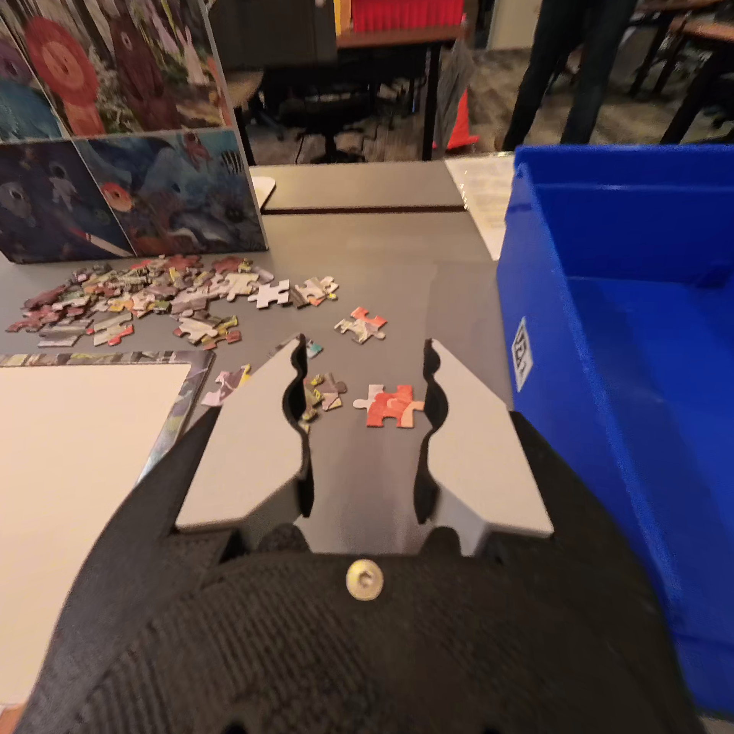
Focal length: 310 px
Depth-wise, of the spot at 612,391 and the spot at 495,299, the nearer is the spot at 612,391.
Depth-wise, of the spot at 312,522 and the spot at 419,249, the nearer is the spot at 312,522.
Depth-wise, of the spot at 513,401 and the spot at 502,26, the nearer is the spot at 513,401.
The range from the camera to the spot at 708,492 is 16.7 cm.
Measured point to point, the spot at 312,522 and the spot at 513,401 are 14.7 cm apart.
